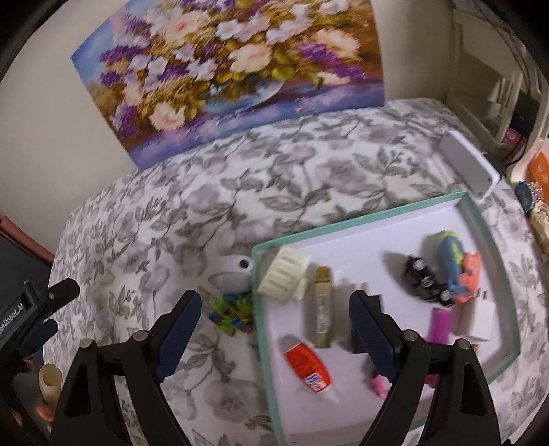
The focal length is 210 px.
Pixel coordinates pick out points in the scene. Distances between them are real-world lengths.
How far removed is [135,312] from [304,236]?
0.28 m

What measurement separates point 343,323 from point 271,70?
396mm

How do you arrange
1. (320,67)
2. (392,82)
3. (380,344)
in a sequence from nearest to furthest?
1. (380,344)
2. (320,67)
3. (392,82)

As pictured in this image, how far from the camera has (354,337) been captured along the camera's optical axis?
151 mm

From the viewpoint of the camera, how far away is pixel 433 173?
0.24 meters

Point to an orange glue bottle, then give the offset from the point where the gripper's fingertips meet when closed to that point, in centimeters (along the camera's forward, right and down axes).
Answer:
[309, 365], offset (3.4, 3.1, 8.1)

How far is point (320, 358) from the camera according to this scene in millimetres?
180

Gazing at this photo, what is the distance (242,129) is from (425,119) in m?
0.38

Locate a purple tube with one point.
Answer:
(439, 324)

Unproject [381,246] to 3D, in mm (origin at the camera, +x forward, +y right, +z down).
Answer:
(215, 121, 12)

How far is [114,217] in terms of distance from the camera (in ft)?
1.28

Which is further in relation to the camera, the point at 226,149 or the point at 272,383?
the point at 226,149

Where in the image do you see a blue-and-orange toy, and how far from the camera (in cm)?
(453,264), 14.9 cm

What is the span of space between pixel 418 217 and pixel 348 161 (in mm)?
129

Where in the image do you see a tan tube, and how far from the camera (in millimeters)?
(323,310), 183 millimeters

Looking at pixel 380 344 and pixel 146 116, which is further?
pixel 146 116

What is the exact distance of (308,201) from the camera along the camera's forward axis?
0.881 ft

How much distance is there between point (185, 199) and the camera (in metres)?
0.33

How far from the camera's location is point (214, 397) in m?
0.18

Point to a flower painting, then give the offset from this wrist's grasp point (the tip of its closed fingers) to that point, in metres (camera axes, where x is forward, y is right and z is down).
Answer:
[233, 72], offset (0.157, -0.071, -0.326)

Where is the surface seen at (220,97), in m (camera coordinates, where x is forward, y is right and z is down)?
(0.323, -0.100, -0.259)

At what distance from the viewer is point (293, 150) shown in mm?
316
